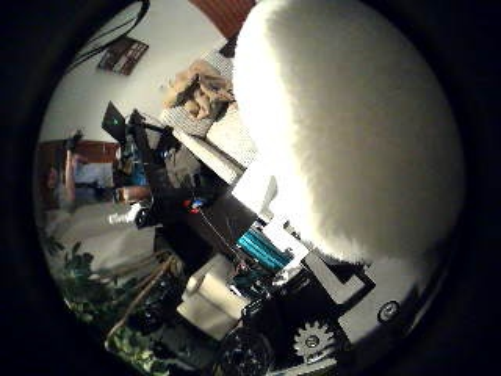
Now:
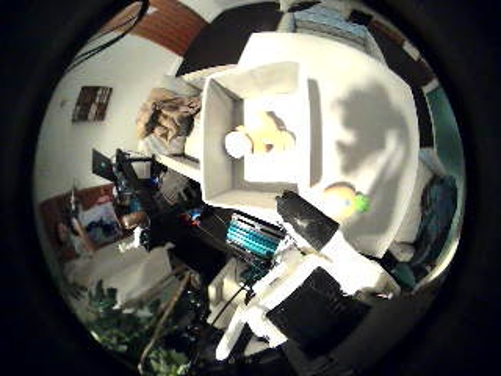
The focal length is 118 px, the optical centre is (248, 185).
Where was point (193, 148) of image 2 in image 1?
[218, 135]
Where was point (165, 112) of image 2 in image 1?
[203, 88]
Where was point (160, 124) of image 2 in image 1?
[193, 99]
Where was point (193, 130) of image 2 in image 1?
[223, 118]
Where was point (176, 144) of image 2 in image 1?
[200, 125]
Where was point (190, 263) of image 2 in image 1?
[177, 250]
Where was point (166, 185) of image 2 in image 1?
[175, 164]
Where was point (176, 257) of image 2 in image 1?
[162, 239]
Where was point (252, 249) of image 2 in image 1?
[261, 260]
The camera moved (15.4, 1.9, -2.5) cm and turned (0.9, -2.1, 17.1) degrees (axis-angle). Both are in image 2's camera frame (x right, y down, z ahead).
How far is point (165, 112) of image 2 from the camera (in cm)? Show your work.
Same point in image 1: (203, 88)
Lens distortion: too large to triangulate
Depth ≈ 61.9 cm
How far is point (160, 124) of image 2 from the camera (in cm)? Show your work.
Same point in image 1: (193, 99)
Lens distortion: too large to triangulate
Depth ≈ 66.9 cm
